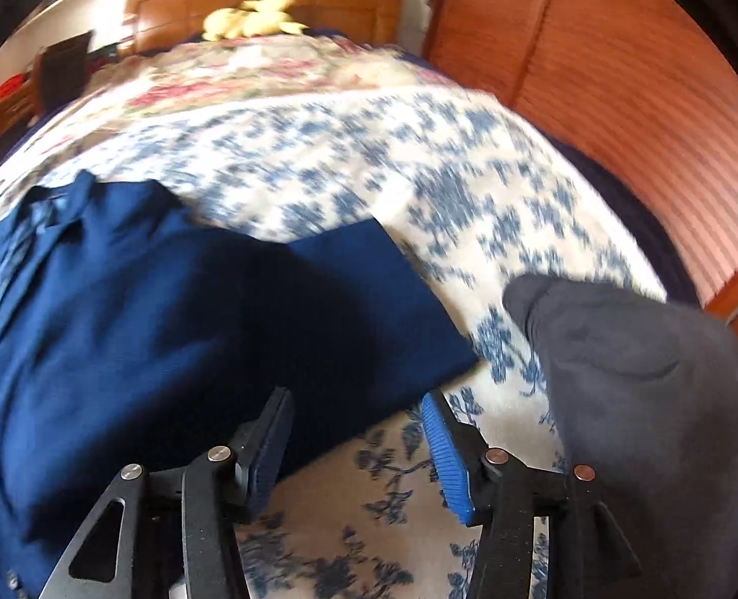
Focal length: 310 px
Operator: I want to know how far pixel (500,251) is from the camera. Use m. Digits only.
Robot: 0.232
Operator: distance camera pixel (565,486)
Use m. Digits only.
Robot: 0.060
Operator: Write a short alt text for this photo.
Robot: Gripper over clothes on a floral bed
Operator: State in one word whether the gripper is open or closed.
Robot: Open
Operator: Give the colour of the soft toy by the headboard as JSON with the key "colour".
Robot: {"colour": "yellow"}
Operator: what is distance of the bedspread at (365,173) to the camera
Use m. Digits only.
Robot: 0.284
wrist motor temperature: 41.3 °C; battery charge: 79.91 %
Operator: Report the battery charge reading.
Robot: 79.91 %
